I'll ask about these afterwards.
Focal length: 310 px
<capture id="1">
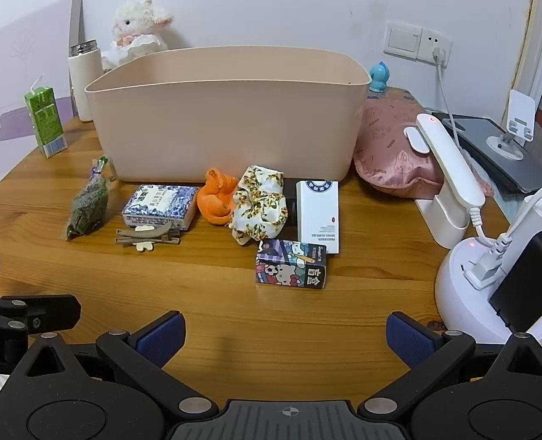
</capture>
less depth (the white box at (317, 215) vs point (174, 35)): the white box at (317, 215)
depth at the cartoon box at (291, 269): 9 in
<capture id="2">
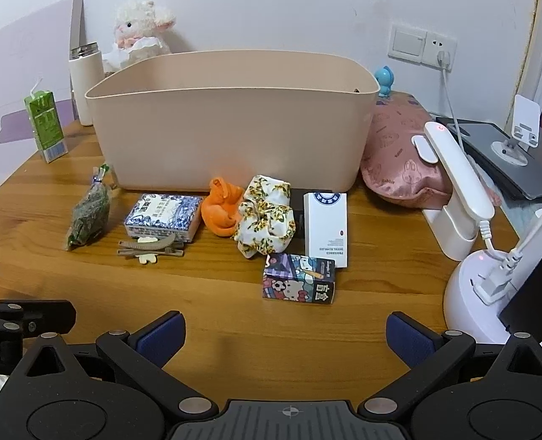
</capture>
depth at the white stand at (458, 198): 10 in
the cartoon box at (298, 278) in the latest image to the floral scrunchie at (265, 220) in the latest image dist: 2 in
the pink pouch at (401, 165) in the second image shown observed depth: 11 in
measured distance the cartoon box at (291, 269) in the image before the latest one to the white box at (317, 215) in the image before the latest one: 2 in
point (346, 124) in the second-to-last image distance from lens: 11 in
